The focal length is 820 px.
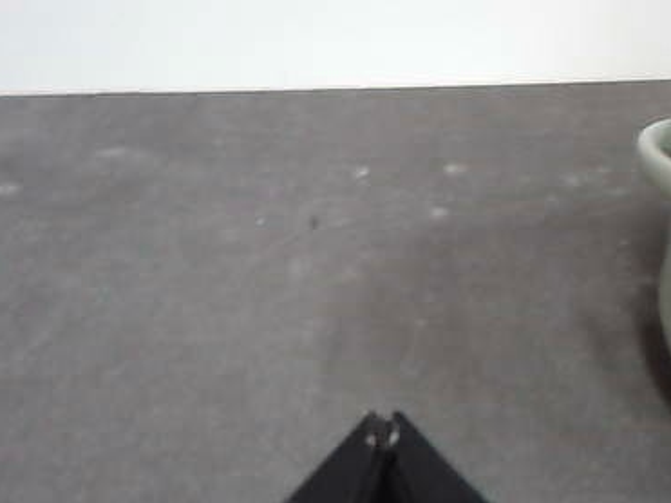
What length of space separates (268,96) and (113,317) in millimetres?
373

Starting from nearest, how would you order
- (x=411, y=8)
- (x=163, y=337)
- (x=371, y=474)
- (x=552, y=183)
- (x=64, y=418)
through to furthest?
1. (x=371, y=474)
2. (x=64, y=418)
3. (x=163, y=337)
4. (x=552, y=183)
5. (x=411, y=8)

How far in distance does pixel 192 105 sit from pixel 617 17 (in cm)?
38.8

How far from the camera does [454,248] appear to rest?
470mm

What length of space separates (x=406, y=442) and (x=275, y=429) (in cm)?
22.8

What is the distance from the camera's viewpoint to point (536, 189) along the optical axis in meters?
0.537

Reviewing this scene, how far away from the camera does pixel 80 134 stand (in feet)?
2.212

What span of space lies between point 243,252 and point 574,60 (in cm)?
42.7

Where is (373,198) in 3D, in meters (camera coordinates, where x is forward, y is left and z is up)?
(0.539, -0.025, 0.035)

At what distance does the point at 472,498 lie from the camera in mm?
96

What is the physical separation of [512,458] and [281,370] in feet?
0.373

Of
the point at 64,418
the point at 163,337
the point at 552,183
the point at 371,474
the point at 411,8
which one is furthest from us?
the point at 411,8

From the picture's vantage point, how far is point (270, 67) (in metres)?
0.763

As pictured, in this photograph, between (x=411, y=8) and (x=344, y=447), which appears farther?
(x=411, y=8)

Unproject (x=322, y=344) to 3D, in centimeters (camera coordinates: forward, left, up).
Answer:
(39.0, 0.6, -4.4)

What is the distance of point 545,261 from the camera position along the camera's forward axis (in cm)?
45.1

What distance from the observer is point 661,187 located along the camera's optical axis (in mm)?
248

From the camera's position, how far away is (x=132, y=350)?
395 mm

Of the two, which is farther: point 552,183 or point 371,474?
point 552,183

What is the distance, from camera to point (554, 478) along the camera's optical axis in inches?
11.94

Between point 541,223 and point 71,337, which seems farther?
point 541,223

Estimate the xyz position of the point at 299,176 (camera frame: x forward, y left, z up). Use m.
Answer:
(0.577, 0.025, 0.052)

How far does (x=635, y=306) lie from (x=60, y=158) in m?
0.430
